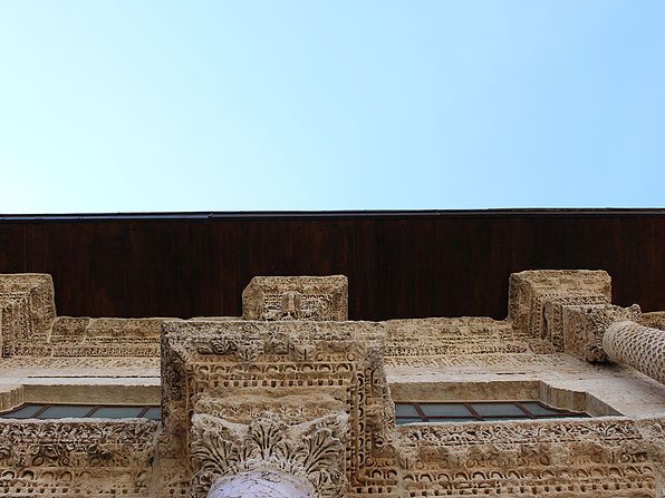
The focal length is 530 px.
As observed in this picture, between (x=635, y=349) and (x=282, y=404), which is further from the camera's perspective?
(x=635, y=349)

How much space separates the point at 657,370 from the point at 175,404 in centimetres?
441

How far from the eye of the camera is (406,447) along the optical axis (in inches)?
148

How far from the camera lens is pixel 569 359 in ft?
21.1

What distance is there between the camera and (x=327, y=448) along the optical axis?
301 centimetres

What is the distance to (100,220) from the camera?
6913 millimetres

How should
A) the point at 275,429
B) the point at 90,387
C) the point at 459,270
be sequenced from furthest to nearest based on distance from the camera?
the point at 459,270
the point at 90,387
the point at 275,429

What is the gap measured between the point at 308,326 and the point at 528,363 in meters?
3.57

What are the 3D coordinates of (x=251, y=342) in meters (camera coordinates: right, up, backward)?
(-0.58, -0.67, -3.71)

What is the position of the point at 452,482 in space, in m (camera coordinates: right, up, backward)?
(0.81, -1.58, -3.58)

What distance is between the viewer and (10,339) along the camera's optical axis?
643 centimetres

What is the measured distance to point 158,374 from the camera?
5.83m

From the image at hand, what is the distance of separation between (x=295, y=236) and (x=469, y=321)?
272 centimetres

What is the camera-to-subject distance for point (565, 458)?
379 centimetres

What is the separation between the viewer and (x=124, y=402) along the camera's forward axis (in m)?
5.39

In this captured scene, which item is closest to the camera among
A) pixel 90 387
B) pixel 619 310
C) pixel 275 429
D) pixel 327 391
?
pixel 275 429

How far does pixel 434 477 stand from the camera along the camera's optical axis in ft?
11.9

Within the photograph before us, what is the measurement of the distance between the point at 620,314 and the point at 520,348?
1.21 meters

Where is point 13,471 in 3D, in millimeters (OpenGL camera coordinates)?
(-2242, -1571, -3554)

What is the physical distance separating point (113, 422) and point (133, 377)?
1.98 m

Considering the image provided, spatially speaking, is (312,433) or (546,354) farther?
(546,354)

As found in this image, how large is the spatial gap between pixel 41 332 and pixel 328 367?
200 inches

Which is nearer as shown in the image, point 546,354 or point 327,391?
point 327,391
